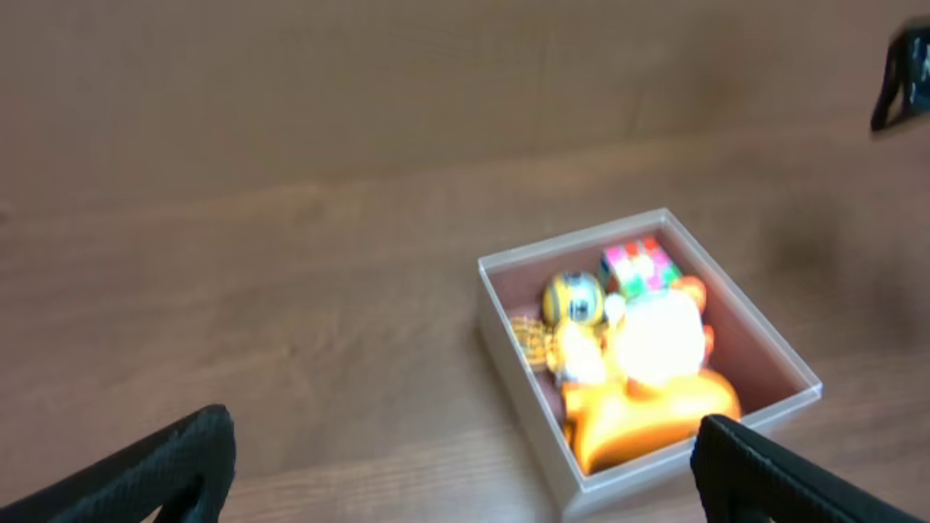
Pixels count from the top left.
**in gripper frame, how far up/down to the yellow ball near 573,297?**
down by 0.143 m

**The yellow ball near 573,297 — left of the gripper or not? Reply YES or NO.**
NO

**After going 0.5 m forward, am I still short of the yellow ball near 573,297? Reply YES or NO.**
NO

